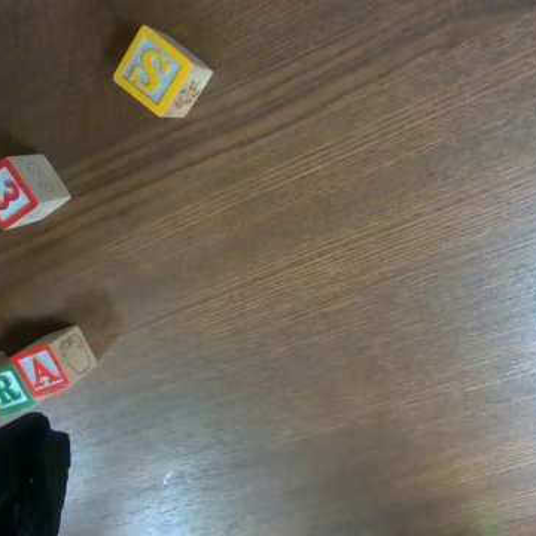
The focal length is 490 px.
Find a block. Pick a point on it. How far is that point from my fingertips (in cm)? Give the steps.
Where the fingertips would meet: at (289, 444), depth ≈ 9.5 cm
Block: at (161, 75), depth ≈ 22.9 cm
Ahead = object depth - fingertip depth = 22.9 - 9.5 = 13.4 cm
Right of the fingertips ≈ -6.1 cm
Down from the fingertips ≈ -12.6 cm
Total distance = √(ahead² + right² + down²) = √(13.4² + (-6.1)² + (-12.6)²) = 19.4 cm
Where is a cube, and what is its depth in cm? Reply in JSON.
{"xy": [21, 191], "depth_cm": 25.8}
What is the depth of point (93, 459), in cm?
34.0
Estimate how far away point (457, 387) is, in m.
0.283
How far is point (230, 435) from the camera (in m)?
0.317
